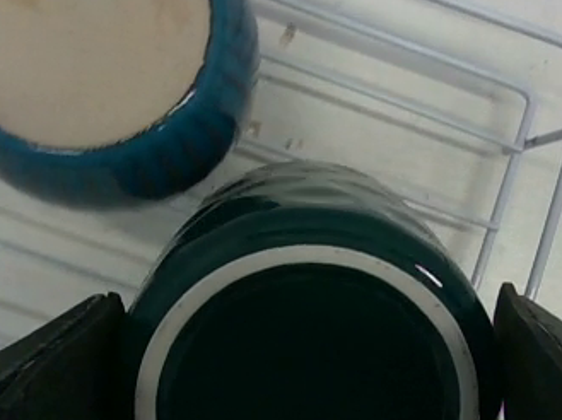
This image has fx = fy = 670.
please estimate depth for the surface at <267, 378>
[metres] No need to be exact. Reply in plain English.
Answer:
The camera is separated from the surface at <267, 378> by 0.13 m.
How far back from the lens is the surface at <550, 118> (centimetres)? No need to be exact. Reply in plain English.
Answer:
The estimated depth of the surface at <550, 118> from the camera is 24 cm.
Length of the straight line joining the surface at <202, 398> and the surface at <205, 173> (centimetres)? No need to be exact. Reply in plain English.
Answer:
The straight-line distance between the surface at <202, 398> and the surface at <205, 173> is 7 cm.
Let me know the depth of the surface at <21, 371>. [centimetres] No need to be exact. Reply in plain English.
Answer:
Along the camera's viewing axis, the surface at <21, 371> is 11 cm out.
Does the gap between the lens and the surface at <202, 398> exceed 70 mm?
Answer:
Yes
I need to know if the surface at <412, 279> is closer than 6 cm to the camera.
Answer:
No
